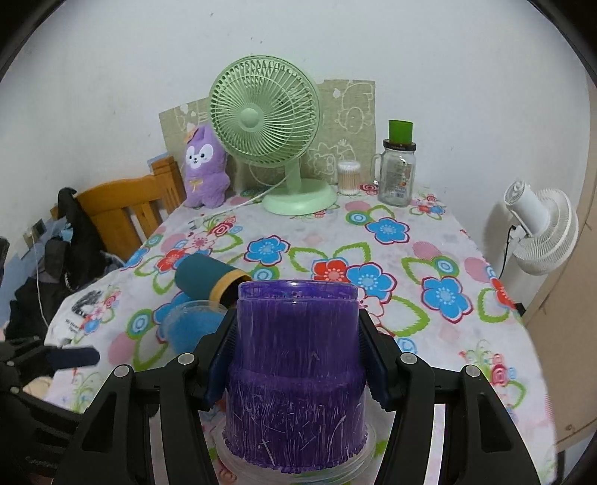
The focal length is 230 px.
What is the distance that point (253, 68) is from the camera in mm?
268

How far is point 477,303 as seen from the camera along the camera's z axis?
0.239 m

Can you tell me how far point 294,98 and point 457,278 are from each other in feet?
1.196

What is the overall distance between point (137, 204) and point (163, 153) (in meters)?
0.207

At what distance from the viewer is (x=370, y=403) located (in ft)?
0.570

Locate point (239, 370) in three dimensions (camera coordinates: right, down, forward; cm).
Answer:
(-2.2, 4.4, 7.8)

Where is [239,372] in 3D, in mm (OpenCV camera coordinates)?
(-22, 45, 77)

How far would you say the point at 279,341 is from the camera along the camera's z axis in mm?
74

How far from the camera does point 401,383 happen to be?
0.066m

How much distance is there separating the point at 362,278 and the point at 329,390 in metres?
0.251

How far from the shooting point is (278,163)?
40.1 centimetres

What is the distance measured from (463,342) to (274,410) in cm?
24.8

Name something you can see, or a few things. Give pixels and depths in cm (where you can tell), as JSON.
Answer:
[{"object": "teal cup", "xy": [203, 278], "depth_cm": 26.0}, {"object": "blue cup", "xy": [190, 325], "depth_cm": 18.9}, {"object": "purple cup", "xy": [296, 372], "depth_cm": 7.1}, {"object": "white floor fan", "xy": [536, 231]}, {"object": "green desk fan", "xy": [274, 131], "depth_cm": 33.0}]

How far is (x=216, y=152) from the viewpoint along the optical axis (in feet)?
1.624

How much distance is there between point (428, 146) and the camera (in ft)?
1.606

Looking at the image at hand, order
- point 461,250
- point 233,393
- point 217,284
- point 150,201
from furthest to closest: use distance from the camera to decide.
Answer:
point 150,201 > point 461,250 > point 217,284 > point 233,393

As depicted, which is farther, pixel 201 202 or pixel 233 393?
pixel 201 202

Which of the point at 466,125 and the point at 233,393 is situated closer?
the point at 233,393
